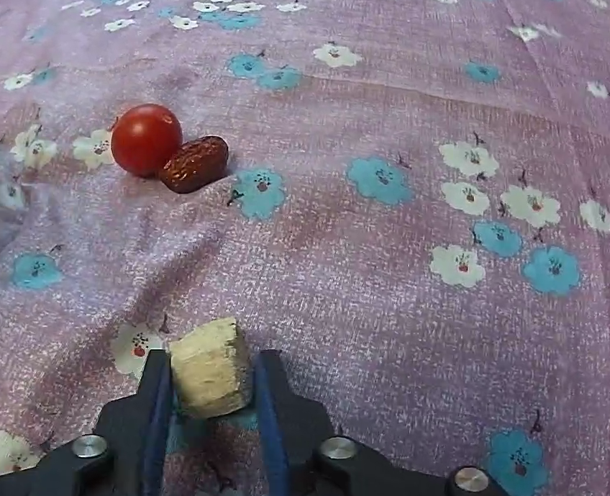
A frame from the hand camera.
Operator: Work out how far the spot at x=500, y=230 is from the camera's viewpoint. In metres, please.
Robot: 0.161 m
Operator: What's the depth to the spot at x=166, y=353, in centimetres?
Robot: 11.2 cm
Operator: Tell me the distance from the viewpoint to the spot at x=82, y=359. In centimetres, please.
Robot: 12.5 cm
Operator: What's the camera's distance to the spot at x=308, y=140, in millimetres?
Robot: 190 mm
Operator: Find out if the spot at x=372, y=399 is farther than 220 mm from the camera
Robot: No
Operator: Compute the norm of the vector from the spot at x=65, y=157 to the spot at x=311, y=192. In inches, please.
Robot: 4.7 in
